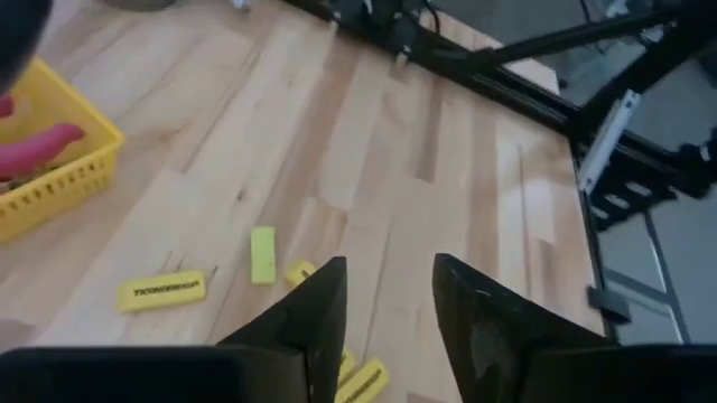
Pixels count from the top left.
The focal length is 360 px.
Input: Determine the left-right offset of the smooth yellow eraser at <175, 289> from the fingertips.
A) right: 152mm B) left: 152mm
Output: B)
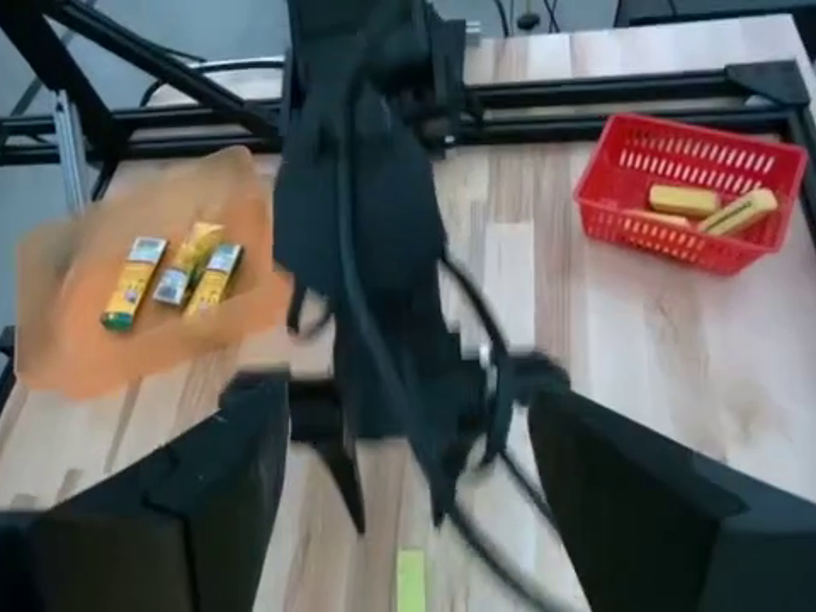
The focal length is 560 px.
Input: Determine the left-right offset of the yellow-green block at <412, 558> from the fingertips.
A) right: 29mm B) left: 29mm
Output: A)
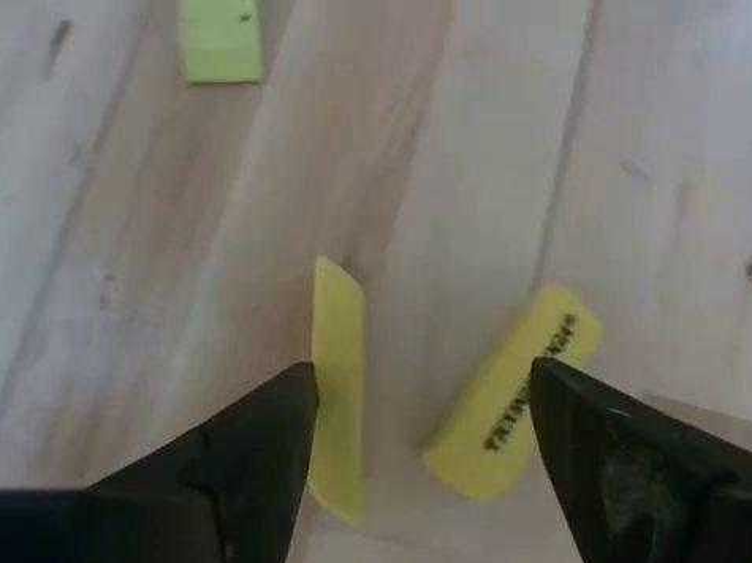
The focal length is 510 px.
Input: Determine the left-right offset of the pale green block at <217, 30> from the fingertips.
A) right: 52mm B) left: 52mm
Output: B)
